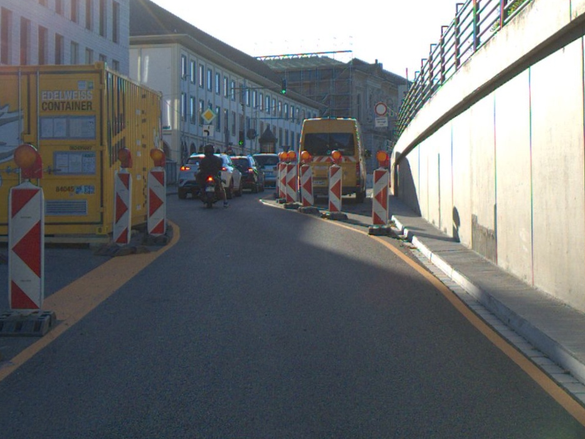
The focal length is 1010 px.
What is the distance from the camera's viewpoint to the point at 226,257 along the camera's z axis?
15005mm

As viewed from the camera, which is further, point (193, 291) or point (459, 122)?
point (459, 122)

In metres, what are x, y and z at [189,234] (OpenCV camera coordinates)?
(-1.93, 0.26, 19.03)

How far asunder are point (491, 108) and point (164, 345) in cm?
680

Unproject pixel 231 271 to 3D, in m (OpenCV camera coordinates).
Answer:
(-0.81, 0.64, 13.27)

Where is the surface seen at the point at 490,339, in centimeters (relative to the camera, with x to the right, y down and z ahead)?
(166, 96, 858)

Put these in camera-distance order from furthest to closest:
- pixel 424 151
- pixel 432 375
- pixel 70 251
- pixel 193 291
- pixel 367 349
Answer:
pixel 424 151
pixel 70 251
pixel 193 291
pixel 367 349
pixel 432 375

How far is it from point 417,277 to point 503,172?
1636mm

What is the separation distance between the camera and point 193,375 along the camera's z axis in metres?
7.19

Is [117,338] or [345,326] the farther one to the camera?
[345,326]

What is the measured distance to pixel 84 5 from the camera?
197 ft

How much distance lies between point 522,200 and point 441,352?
3976 mm

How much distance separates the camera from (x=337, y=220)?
23.5 m

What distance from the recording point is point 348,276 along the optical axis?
12.9 m

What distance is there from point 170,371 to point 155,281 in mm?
4965

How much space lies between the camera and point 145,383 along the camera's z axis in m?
6.90

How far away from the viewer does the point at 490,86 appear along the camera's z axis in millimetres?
13365

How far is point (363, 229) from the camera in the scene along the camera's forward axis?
20307mm

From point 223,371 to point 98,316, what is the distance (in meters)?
2.63

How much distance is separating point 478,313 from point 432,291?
155 cm

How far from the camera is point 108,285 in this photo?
11.8m

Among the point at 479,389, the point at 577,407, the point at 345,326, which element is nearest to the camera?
the point at 577,407

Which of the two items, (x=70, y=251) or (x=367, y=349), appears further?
(x=70, y=251)
